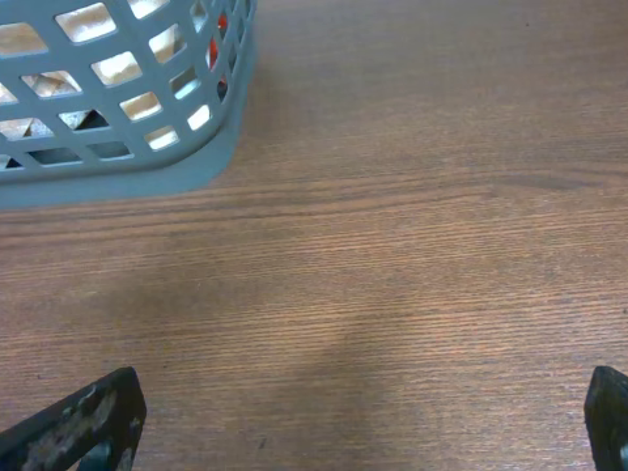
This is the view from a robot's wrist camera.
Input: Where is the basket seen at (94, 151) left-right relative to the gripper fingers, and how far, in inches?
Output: 6.5 left
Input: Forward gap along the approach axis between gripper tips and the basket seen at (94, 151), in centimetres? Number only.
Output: 17.8
